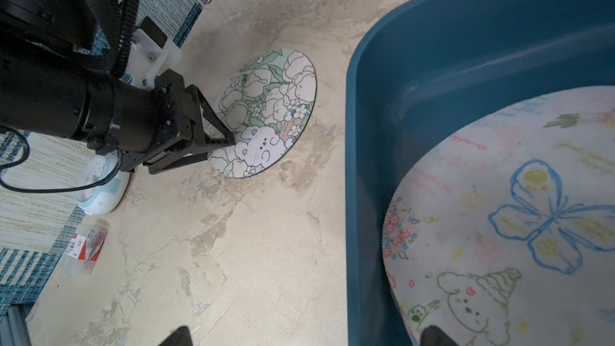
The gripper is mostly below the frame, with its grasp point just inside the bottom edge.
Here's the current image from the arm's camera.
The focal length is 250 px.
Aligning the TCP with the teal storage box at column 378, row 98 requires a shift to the right.
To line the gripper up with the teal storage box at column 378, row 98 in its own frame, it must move 67 mm up.
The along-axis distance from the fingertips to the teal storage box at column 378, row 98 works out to 167 mm.
